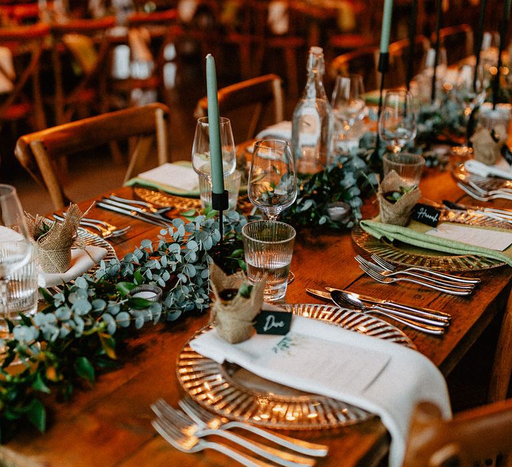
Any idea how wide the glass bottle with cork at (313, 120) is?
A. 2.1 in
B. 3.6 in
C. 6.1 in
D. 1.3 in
B
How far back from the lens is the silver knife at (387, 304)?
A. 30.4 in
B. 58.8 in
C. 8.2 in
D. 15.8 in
B
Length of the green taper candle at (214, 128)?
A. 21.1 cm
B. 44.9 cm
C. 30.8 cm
A
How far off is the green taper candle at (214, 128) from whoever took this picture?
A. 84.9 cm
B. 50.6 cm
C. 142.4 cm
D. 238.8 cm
C
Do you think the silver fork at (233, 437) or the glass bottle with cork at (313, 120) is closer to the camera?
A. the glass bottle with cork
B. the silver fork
B
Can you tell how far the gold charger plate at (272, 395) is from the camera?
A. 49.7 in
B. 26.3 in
A
